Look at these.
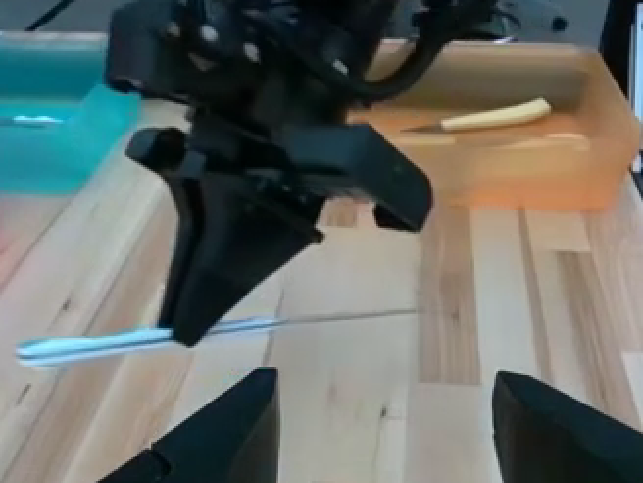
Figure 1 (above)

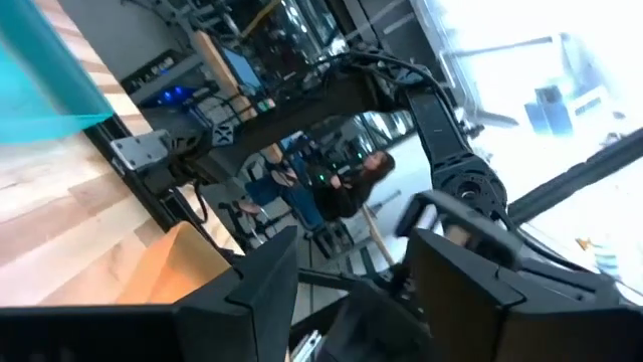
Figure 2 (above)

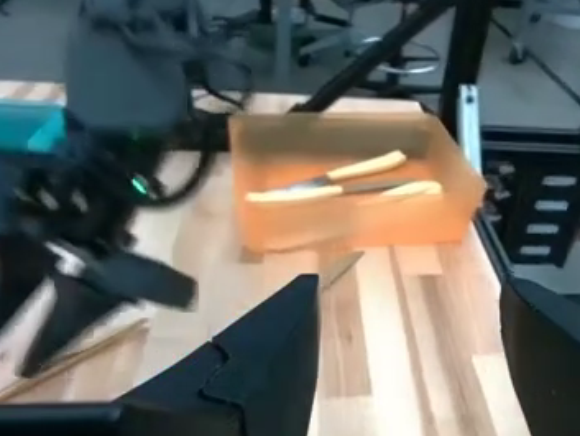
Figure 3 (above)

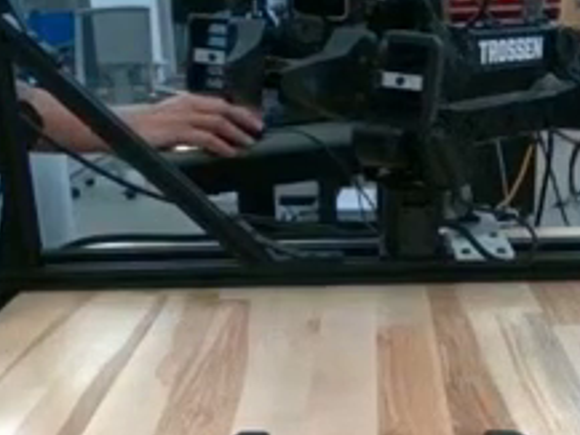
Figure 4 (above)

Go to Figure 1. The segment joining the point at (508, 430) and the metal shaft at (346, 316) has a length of 32.7 centimeters.
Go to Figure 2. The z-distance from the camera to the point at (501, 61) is 345.3 centimeters.
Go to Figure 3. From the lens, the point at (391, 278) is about 50.7 centimeters away.
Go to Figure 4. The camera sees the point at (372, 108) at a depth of 59.4 centimeters.
